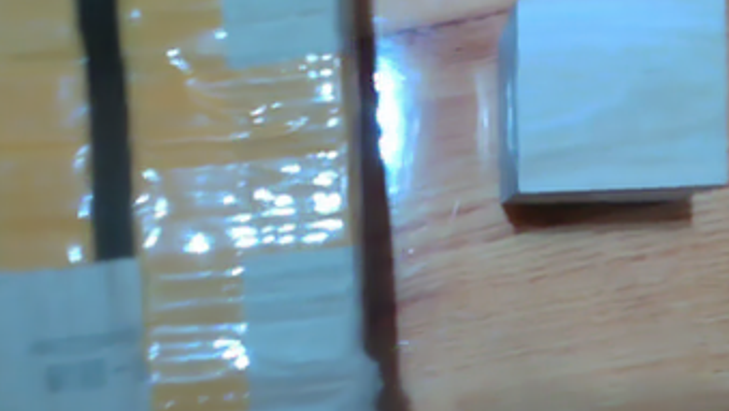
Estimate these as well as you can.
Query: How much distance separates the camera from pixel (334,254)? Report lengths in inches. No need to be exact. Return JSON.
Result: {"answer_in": 9}
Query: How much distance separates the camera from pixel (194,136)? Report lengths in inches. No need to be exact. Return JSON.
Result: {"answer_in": 9}
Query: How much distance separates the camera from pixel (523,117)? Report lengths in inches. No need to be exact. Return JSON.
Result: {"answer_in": 11}
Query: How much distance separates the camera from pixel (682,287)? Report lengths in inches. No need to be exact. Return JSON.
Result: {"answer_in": 13}
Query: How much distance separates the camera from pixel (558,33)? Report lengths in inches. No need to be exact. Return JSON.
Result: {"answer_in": 11}
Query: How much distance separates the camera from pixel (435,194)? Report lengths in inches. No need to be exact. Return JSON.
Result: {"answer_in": 13}
